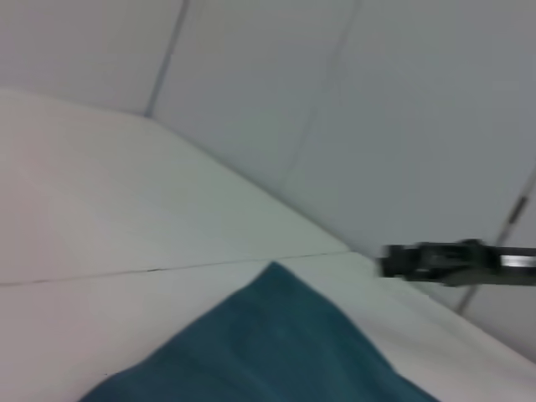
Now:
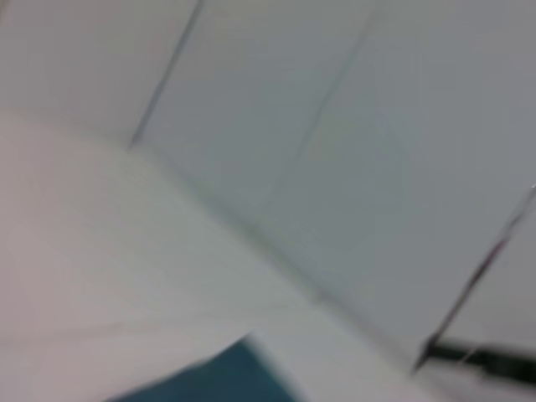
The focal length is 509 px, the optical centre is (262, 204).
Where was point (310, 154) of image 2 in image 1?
[319, 122]
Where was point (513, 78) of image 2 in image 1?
[523, 26]
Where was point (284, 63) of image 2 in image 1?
[288, 32]
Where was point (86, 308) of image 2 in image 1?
[107, 267]
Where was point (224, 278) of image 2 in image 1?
[241, 243]
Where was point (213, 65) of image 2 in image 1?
[216, 41]
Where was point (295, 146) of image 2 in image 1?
[303, 115]
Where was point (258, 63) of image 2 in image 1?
[261, 34]
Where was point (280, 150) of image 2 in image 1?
[289, 120]
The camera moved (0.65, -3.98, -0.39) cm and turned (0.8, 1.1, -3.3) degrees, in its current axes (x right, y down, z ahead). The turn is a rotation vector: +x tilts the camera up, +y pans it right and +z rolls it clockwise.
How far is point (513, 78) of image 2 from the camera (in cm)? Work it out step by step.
Match in image 1: (523, 26)
Lens distortion: small
Corrected for the turn = (523, 26) rotated by (-0.8, -1.1, 3.3) degrees = (519, 50)
Parallax in y = 50 − 78 = -28 px
Pixels from centre = 50 − 204 = -154 px
Depth = (focal length × move down − pixels from centre × move ahead) / parallax = (509 × (-3.98) − (-154) × (-0.39)) / (-28) = (-2025.82 − 60.06) / (-28) = -2085.88 / (-28) = 74.5 cm
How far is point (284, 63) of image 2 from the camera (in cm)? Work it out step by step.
Match in image 1: (288, 32)
Lens distortion: small
Corrected for the turn = (288, 32) rotated by (-0.8, -1.1, 3.3) degrees = (288, 42)
Parallax in y = 42 − 63 = -21 px
Pixels from centre = 42 − 204 = -162 px
Depth = (focal length × move down − pixels from centre × move ahead) / parallax = (509 × (-3.98) − (-162) × (-0.39)) / (-21) = (-2025.82 − 63.18) / (-21) = -2089 / (-21) = 99.5 cm
